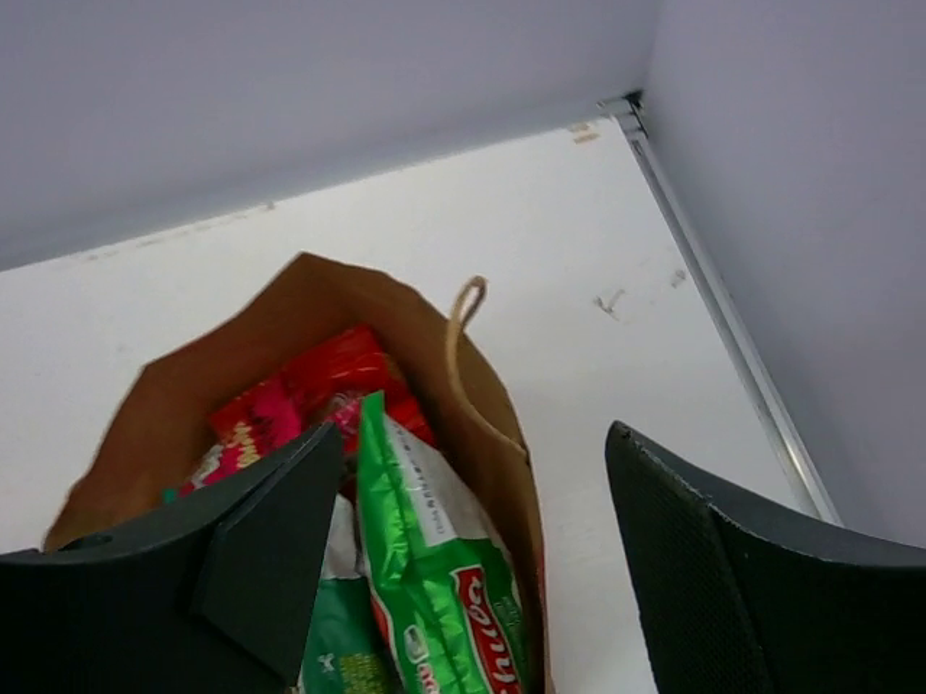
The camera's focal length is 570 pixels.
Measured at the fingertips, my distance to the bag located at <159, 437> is 29.0 centimetres.
